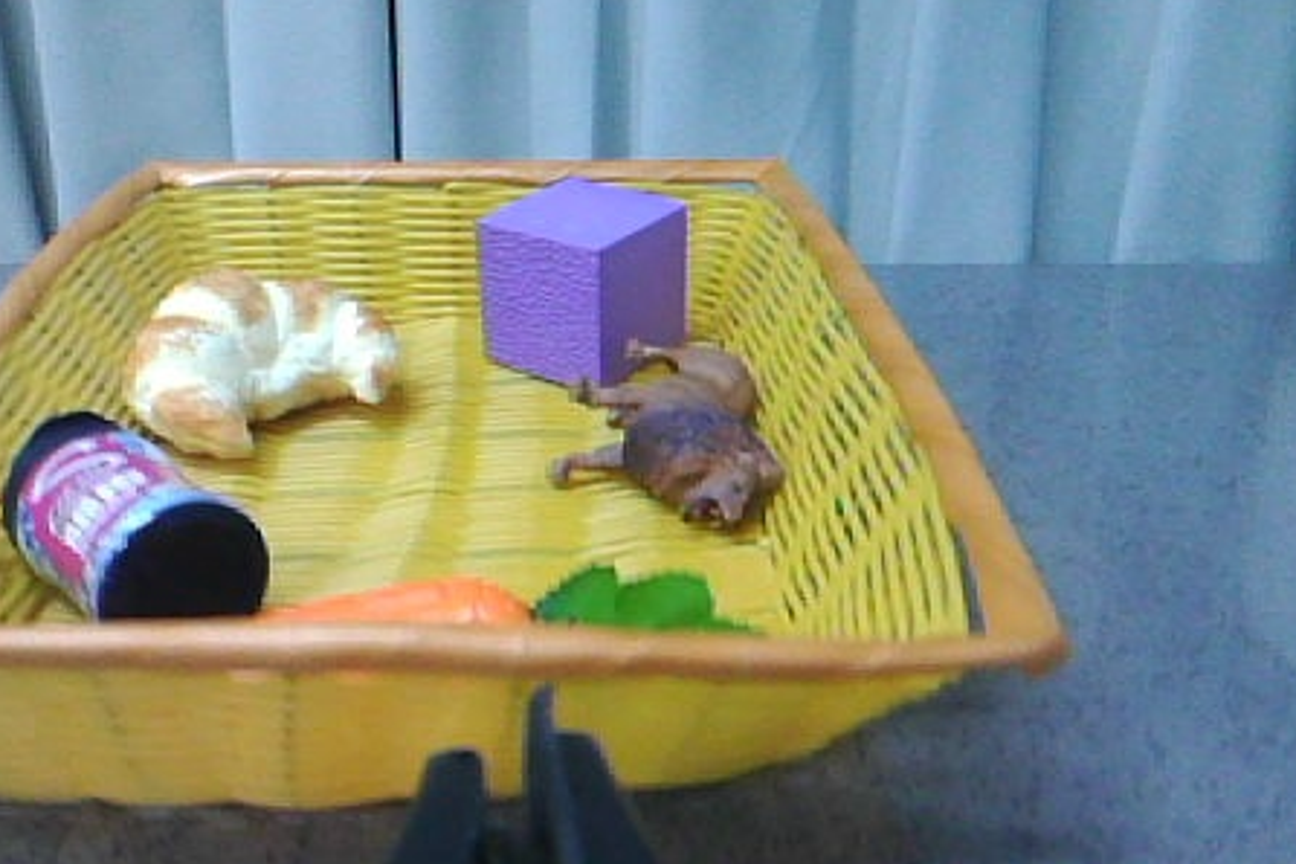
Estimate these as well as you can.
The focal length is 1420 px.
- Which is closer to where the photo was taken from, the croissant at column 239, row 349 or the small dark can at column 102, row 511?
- the small dark can
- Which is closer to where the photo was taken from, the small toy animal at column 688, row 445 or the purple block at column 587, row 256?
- the small toy animal
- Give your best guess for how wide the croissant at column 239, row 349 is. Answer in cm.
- 5.8 cm
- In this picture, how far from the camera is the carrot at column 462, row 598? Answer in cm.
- 32.4 cm
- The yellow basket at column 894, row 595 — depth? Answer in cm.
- 33.8 cm
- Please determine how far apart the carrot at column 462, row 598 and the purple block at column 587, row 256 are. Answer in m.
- 0.224 m
